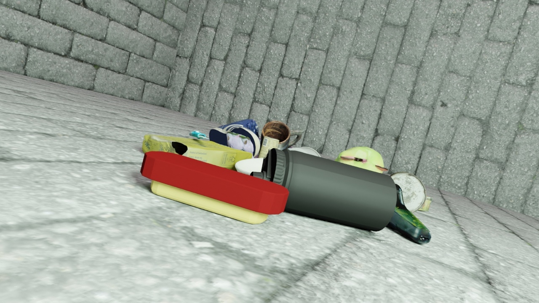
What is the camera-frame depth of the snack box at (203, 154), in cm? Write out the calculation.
Edges: (144, 136), (252, 157)
Actual size across the line of sight ≈ 20.7 cm
Size in pixels = √((252 - 144)² + (157 - 136)²) = 110 px
Focal length ≈ 390 px
Distance from the camera = focal length × actual size / size in pixels = 390 × 20.7 / 110 = 73.4 cm
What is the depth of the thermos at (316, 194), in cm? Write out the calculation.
Edges: (252, 173), (394, 209)
Actual size across the line of sight ≈ 20.7 cm
Size in pixels = √((394 - 252)² + (209 - 173)²) = 146 px
Distance from the camera = focal length × actual size / size in pixels = 390 × 20.7 / 146 = 55.3 cm
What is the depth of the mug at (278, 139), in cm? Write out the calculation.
Edges: (261, 137), (301, 137)
Actual size across the line of sight ≈ 10.9 cm
Size in pixels = 301 - 261 = 40 px
Distance from the camera = focal length × actual size / size in pixels = 390 × 10.9 / 40 = 106.3 cm
